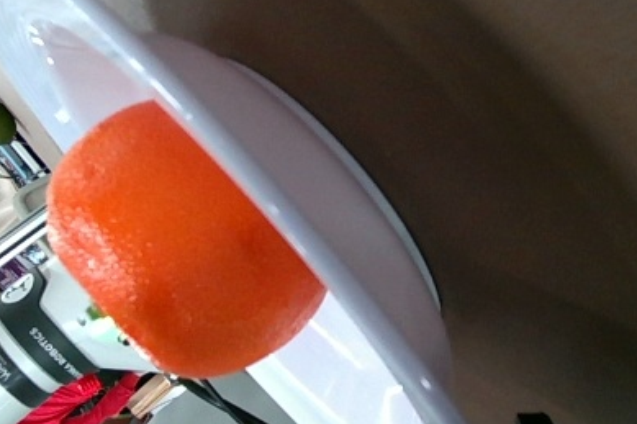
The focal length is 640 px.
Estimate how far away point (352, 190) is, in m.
0.11
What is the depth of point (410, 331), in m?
0.11
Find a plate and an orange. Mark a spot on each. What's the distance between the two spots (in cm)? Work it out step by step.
Plate: at (361, 378), depth ≈ 21.2 cm
Orange: at (154, 230), depth ≈ 13.5 cm
Gap in the image plane ≈ 6.9 cm
Depth gap = 21.2 - 13.5 = 7.7 cm
Distance = √(gap in the image plane² + depth gap²) = √(6.9² + 7.7²) = 10.3 cm
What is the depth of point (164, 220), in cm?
13.5
